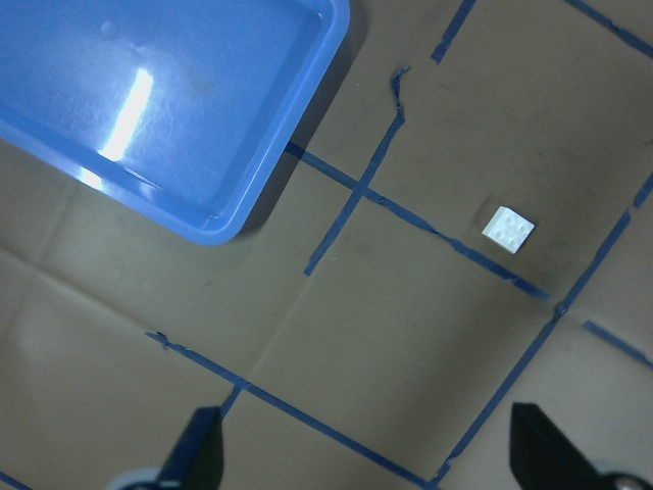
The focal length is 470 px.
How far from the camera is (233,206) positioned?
1.472ft

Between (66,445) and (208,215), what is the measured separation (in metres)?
0.310

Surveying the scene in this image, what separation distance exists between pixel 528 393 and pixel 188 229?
38.3 centimetres

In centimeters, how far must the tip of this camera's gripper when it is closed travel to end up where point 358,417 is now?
36.6

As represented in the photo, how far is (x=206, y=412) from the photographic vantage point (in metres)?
0.139

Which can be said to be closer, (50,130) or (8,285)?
(50,130)

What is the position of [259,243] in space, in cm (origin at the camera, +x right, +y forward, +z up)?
(-7.3, 47.1, -0.2)

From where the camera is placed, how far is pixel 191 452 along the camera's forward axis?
4.60 inches

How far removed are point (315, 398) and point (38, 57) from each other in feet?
1.423

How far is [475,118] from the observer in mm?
443

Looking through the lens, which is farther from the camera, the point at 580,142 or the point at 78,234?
the point at 78,234

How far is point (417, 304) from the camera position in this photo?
47.8 cm

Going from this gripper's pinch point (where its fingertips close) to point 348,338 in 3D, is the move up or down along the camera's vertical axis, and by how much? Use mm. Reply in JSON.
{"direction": "down", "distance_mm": 40}

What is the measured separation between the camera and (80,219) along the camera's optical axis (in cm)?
47.4

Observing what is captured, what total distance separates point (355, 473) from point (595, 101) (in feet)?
1.471

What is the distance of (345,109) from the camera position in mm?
445

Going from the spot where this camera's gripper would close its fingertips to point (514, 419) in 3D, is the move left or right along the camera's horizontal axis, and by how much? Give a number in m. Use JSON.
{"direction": "right", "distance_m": 0.044}

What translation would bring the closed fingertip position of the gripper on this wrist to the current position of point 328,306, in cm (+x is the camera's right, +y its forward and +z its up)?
(-1.6, 32.2, -0.6)

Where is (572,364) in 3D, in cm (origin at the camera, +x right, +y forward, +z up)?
(24.7, 48.5, -12.7)

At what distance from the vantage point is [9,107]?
455mm

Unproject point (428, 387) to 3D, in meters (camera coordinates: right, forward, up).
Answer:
(0.100, 0.494, -0.153)

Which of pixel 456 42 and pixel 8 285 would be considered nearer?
pixel 456 42

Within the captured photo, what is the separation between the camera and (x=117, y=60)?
44.3 cm

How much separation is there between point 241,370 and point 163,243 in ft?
0.506

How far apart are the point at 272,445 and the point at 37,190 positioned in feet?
1.181
